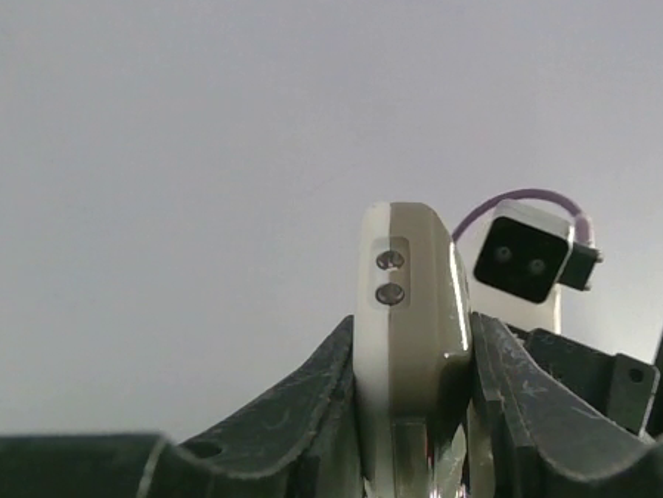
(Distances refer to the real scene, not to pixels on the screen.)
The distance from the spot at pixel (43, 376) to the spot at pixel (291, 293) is 27.7 centimeters.
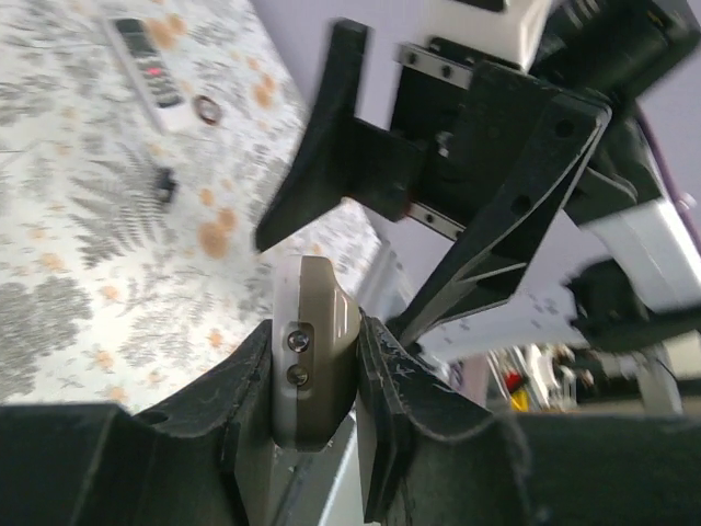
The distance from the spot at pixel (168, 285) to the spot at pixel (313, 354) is 42.5 centimeters.
